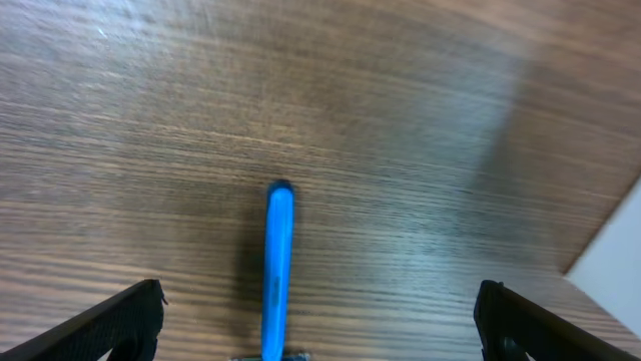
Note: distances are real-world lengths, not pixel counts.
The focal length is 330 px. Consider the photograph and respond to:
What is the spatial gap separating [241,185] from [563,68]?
13.7cm

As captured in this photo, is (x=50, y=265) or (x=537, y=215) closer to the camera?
(x=50, y=265)

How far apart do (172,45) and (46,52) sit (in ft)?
0.12

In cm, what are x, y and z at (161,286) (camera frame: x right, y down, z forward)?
(-6.9, 4.5, 14.0)

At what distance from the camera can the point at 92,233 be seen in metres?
0.12

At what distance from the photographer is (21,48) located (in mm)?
96

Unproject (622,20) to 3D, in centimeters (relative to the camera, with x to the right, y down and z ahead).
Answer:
(11.7, -6.3, 12.6)

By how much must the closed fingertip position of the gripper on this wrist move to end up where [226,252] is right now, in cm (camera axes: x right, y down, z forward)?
(-3.9, -0.4, 4.4)

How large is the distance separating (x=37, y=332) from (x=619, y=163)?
279 millimetres

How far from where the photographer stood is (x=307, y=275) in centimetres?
15.2

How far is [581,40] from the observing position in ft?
0.41

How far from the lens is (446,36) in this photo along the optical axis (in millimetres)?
116

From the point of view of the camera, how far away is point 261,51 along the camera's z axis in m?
0.11

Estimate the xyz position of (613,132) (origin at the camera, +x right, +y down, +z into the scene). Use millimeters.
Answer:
(135, -23, 149)

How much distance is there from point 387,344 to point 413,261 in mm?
60

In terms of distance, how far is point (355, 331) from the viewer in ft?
0.58

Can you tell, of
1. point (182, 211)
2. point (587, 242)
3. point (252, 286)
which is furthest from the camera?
point (587, 242)

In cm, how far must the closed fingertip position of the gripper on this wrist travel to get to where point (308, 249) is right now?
5.1

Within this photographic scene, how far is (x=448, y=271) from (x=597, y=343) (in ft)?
0.36

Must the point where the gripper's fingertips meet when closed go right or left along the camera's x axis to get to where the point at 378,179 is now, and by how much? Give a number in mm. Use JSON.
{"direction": "right", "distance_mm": 25}

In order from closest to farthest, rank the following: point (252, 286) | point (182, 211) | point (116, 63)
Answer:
point (116, 63)
point (182, 211)
point (252, 286)

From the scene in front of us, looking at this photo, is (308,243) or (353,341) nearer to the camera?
(308,243)

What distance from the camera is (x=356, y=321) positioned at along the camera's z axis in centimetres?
17.2

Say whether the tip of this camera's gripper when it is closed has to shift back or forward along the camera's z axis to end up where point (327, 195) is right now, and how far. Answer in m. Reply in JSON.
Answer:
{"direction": "forward", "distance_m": 0.040}

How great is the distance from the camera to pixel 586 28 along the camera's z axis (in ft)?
0.41
